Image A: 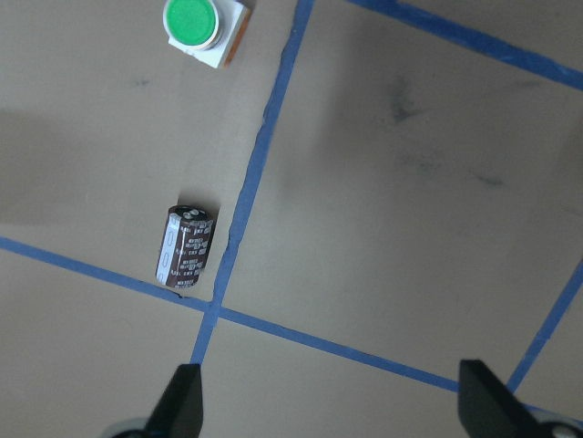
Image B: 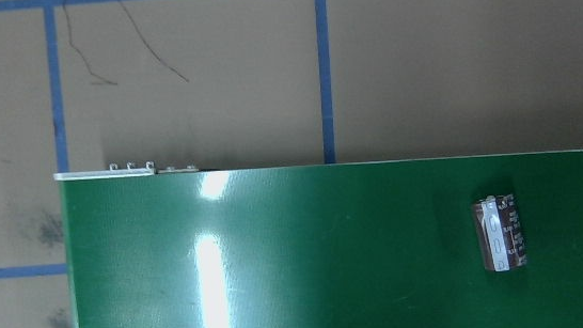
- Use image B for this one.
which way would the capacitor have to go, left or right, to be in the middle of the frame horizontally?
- Left.
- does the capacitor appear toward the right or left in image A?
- Left.
